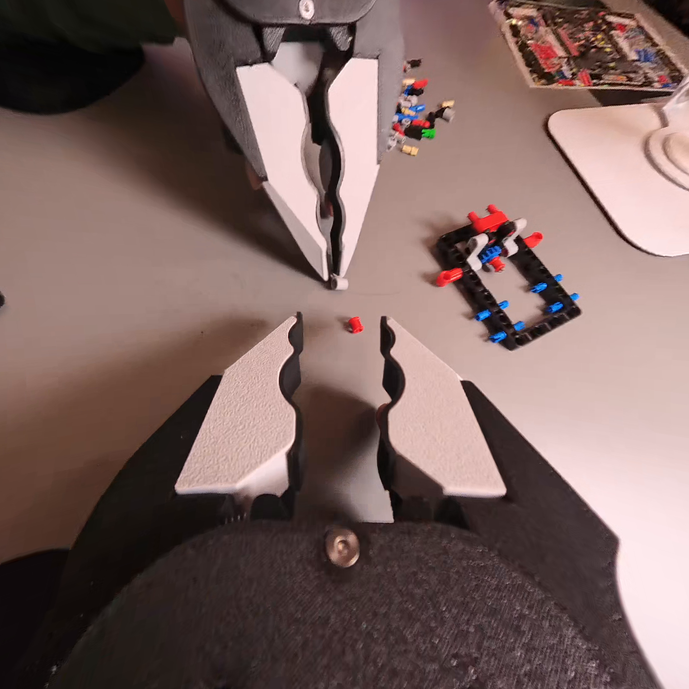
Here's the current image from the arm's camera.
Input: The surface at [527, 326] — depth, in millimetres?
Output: Approximately 185mm
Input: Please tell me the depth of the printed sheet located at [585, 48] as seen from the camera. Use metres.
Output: Approximately 0.324m
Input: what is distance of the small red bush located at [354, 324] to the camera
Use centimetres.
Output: Approximately 17.0cm
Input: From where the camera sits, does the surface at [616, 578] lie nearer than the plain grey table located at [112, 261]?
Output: Yep
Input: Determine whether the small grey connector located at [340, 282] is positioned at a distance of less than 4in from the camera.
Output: Nope
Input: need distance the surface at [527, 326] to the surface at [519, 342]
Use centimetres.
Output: Approximately 1.8cm
